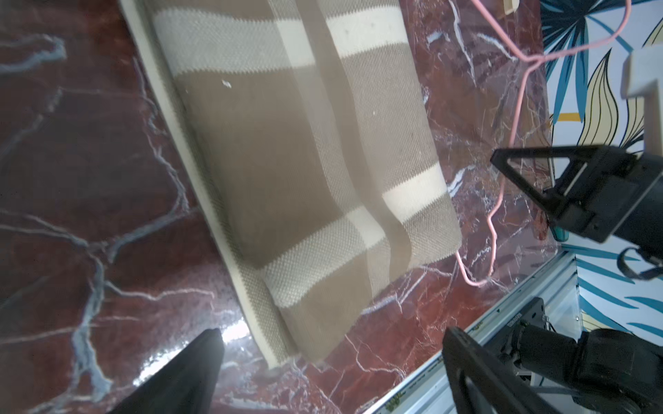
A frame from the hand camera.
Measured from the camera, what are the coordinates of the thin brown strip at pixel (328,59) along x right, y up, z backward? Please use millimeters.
(-2, 113, -190)
